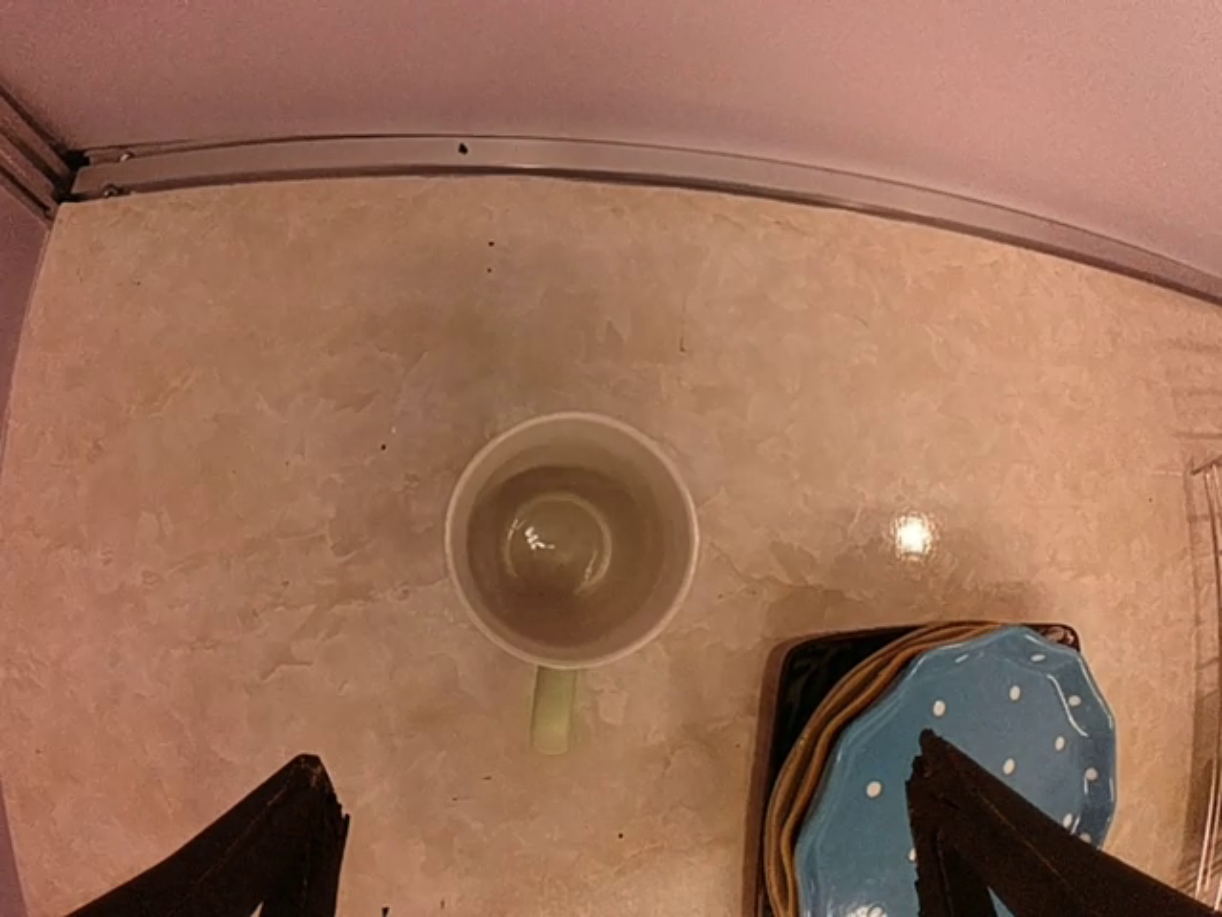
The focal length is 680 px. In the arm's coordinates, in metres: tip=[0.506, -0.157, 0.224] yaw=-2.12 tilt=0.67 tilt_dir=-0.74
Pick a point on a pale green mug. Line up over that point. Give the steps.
Pale green mug: pixel (569, 516)
Spot straight below the gripper: (551, 661)
Gap right in the image: about 0.009 m
Gap up in the image: about 0.066 m
Image right, in the arm's axes = (cos(yaw), sin(yaw)) = (cos(-2.12), sin(-2.12)) = (-0.522, -0.853)
Image up, in the arm's axes = (-sin(yaw), cos(yaw)) = (0.853, -0.522)
Move = gap right * image right + gap up * image up = 0.009 * (-0.522, -0.853) + 0.066 * (0.853, -0.522) = (0.052, -0.042) m
Goal = tip + move = (0.506, -0.157) + (0.052, -0.042) = (0.558, -0.199) m
Length of the move = sqrt(0.052^2 + (-0.042)^2) = 0.067 m
Lined up to begin with (within 0.02 m)? 0.067 >= 0.02, so no
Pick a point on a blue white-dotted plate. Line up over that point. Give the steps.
Blue white-dotted plate: pixel (1016, 698)
Spot straight below the gripper: (551, 661)
Gap right in the image: about 0.217 m
Gap up in the image: about -0.034 m
Image right, in the arm's axes = (cos(yaw), sin(yaw)) = (cos(-2.12), sin(-2.12)) = (-0.522, -0.853)
Image up, in the arm's axes = (-sin(yaw), cos(yaw)) = (0.853, -0.522)
Move = gap right * image right + gap up * image up = 0.217 * (-0.522, -0.853) + (-0.034) * (0.853, -0.522) = (-0.142, -0.167) m
Goal = tip + move = (0.506, -0.157) + (-0.142, -0.167) = (0.364, -0.324) m
Length of the move = sqrt((-0.142)^2 + (-0.167)^2) = 0.219 m
Lined up to begin with (within 0.02 m)? 0.219 >= 0.02, so no
